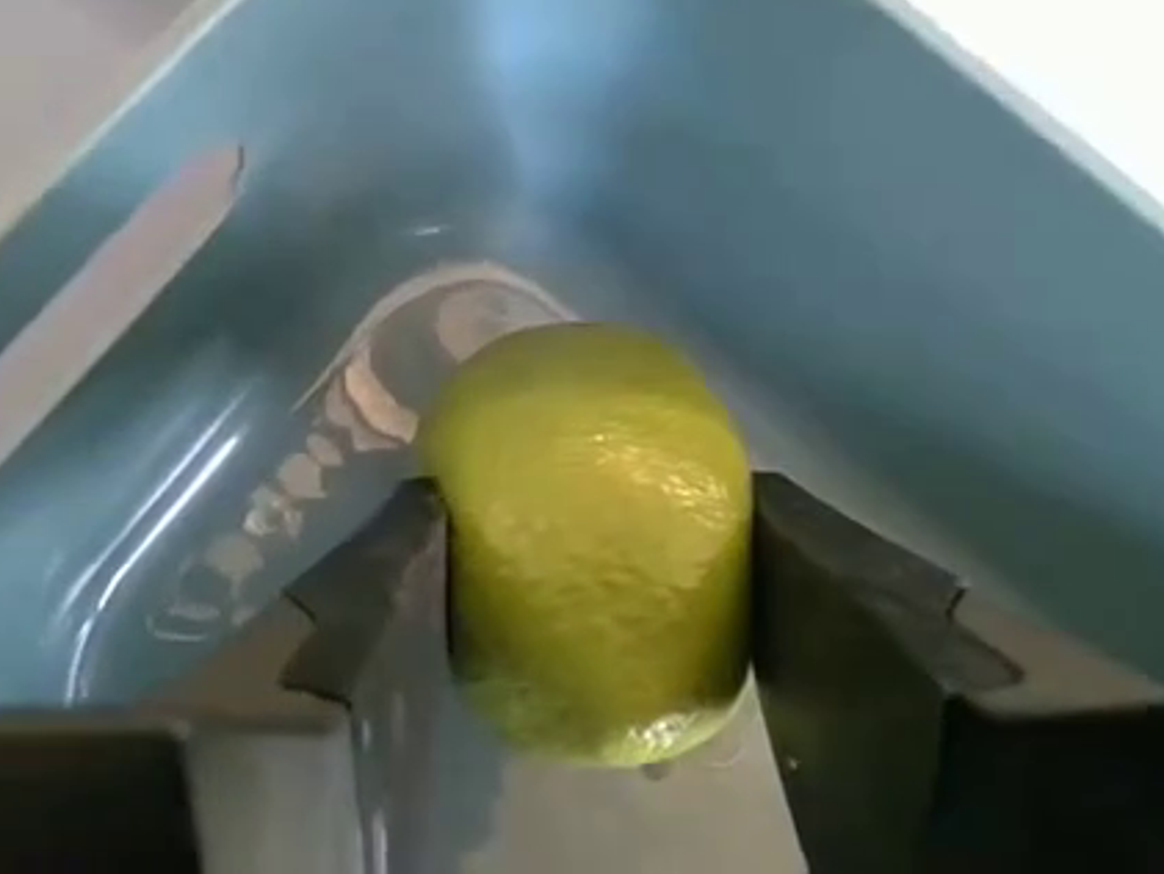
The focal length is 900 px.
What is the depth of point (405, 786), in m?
0.081
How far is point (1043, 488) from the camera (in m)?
0.129
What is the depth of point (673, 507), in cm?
9.1
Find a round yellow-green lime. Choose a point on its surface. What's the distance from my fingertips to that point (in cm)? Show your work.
Where the fingertips would meet: pixel (569, 533), depth: about 10.9 cm
Round yellow-green lime: pixel (584, 460), depth: about 9.3 cm
Ahead = object depth - fingertip depth = 9.3 - 10.9 = -1.6 cm
Right of the fingertips: about 0.0 cm
Down from the fingertips: about -1.0 cm
Distance = sqrt(ahead^2 + right^2 + down^2) = sqrt((-1.6)^2 + 0.0^2 + (-1.0)^2) = 1.9 cm
